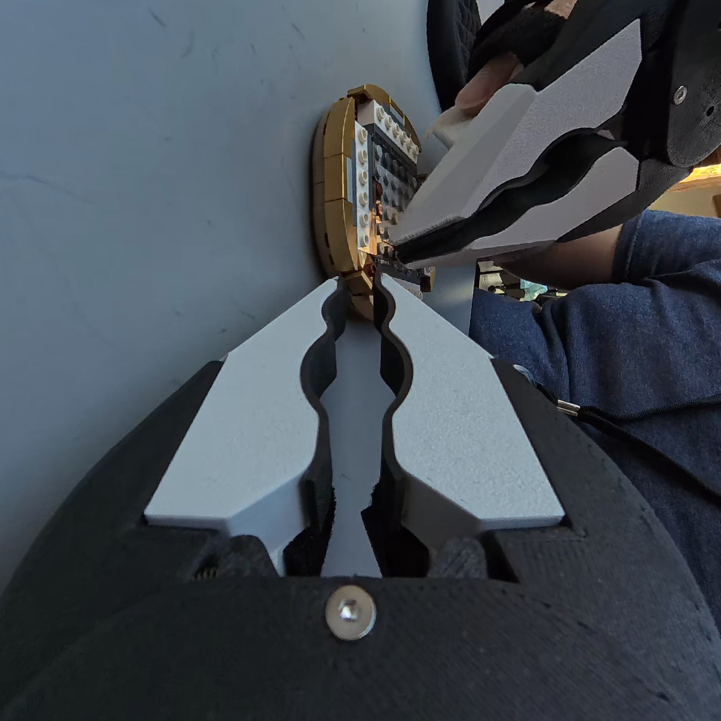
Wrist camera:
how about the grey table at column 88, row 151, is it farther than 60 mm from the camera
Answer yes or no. Yes.
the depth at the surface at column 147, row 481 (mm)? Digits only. 72
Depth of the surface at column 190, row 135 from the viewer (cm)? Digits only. 10.6
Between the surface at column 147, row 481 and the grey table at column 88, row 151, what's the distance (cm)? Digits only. 6.8
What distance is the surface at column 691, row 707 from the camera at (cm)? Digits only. 5.0
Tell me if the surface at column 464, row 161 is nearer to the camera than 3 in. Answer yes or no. No.
